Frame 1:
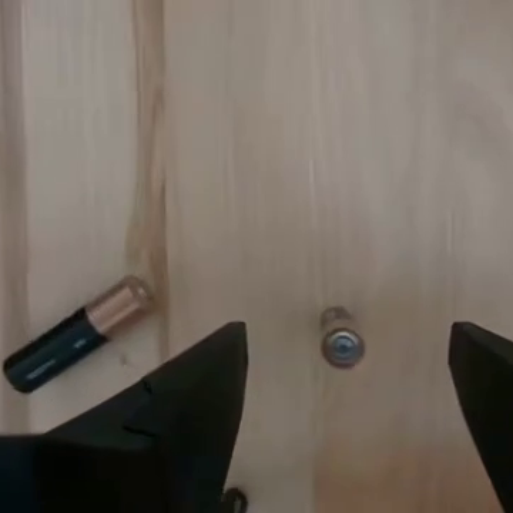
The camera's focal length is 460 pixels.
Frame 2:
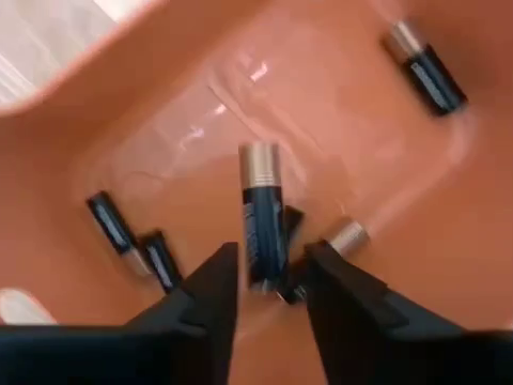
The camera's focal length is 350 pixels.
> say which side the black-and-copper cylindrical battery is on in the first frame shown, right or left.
left
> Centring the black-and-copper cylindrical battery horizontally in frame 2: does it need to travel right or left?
left
